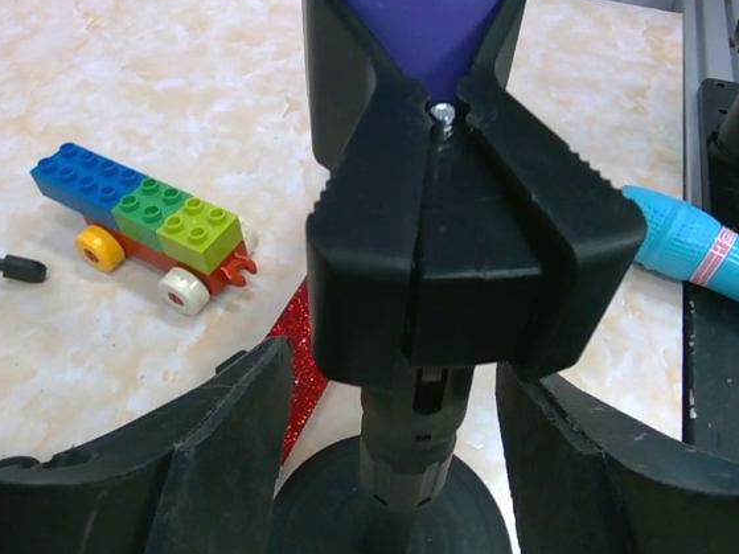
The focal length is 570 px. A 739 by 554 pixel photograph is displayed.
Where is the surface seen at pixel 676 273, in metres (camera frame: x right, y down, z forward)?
(0.184, -0.002, 0.334)

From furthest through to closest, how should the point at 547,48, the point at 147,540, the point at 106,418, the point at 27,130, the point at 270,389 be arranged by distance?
the point at 547,48 → the point at 27,130 → the point at 106,418 → the point at 270,389 → the point at 147,540

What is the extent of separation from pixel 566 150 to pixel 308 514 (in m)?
0.221

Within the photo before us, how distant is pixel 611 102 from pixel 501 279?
47.1 cm

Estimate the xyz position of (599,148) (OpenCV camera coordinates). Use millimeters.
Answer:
(177, -98, 432)

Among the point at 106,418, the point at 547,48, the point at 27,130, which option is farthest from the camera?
the point at 547,48

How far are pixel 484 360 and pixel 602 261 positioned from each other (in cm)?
2.1

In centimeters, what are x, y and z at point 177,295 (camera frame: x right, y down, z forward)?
(-10.4, 1.0, 31.5)

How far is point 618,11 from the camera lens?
1.879 feet

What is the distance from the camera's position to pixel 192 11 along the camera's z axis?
1.825 feet

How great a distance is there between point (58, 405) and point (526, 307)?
0.295 m

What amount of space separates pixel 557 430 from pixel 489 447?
205mm

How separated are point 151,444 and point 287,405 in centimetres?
6.3

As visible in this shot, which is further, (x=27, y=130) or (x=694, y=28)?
(x=694, y=28)

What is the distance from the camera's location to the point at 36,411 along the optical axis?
29.3 centimetres

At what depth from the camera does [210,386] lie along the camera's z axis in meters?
0.109

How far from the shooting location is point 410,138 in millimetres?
75

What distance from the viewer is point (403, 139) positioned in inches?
2.95

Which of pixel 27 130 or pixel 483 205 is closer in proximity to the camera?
pixel 483 205

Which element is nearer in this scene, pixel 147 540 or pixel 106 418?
pixel 147 540

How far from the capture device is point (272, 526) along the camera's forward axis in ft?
0.817

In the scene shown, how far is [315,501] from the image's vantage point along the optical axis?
25.4cm

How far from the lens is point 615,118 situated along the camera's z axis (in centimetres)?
45.7
